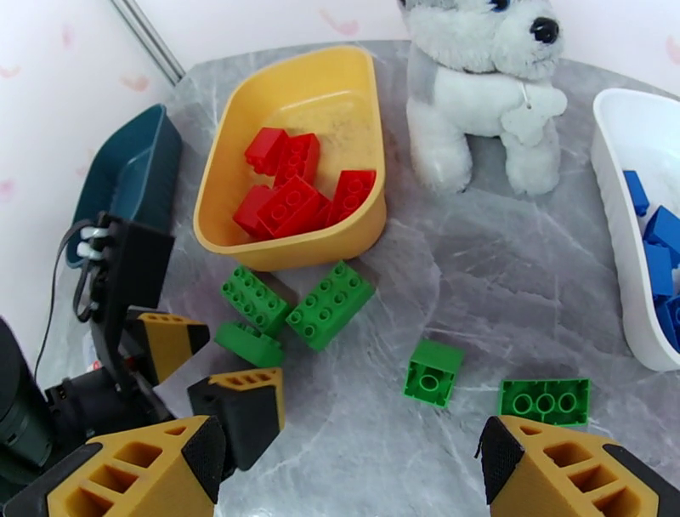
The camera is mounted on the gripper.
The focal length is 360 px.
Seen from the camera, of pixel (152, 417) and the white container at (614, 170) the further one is the white container at (614, 170).
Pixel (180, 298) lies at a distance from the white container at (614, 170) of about 40 cm.
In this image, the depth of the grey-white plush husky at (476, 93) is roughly 21 cm.
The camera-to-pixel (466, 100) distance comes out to 22 cm.
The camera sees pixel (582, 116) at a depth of 29 cm.
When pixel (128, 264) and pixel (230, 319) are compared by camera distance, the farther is pixel (230, 319).
